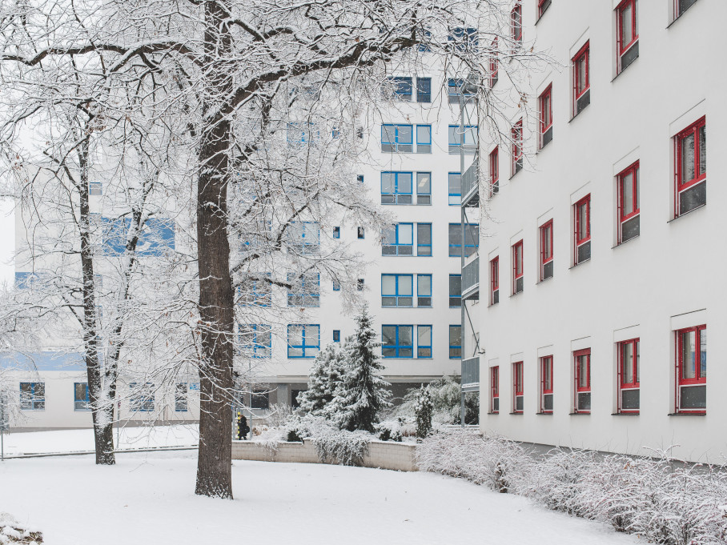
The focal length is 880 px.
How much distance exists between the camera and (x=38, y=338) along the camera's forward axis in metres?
26.7

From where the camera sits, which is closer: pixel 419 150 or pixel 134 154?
pixel 134 154

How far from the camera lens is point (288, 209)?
15.1 metres

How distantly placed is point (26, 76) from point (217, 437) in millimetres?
6153

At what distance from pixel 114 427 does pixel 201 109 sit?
137 ft

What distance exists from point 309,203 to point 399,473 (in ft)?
29.3

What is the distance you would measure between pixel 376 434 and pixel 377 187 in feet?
75.4

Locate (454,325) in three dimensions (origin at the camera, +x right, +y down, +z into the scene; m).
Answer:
(4.92, 2.86, 47.75)

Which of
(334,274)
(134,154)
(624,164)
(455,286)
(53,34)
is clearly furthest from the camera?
(455,286)

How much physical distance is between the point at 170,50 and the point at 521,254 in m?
12.5

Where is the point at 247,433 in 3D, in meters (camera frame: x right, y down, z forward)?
(-4.55, 6.33, 34.66)

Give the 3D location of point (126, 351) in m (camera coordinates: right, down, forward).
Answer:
(-4.09, 1.37, 15.20)

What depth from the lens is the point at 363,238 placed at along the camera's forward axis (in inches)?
1874

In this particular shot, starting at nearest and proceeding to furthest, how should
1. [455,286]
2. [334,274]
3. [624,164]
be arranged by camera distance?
[624,164] < [334,274] < [455,286]

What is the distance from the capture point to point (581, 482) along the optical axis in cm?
1256

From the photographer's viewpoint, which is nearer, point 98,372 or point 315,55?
point 315,55

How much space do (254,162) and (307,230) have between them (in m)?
8.70

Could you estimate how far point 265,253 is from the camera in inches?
733

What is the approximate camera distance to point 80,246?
82.9ft

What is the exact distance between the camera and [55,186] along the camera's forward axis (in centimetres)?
1490

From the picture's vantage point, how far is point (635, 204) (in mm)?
15495

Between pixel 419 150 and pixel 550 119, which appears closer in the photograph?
pixel 550 119

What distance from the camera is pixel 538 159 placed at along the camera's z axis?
68.6ft
